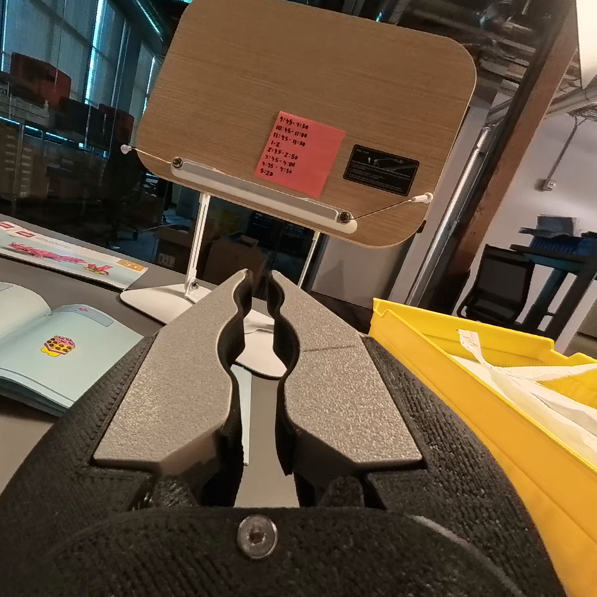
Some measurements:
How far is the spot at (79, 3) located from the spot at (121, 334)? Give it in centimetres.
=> 580.8 centimetres.
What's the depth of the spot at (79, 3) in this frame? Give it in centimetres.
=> 393.4 centimetres.
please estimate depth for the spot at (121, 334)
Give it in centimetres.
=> 28.2 centimetres.
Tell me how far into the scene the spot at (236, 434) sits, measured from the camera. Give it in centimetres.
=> 21.6 centimetres.
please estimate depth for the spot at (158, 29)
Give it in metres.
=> 4.642 metres.
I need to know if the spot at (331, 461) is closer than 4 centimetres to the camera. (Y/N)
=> N.
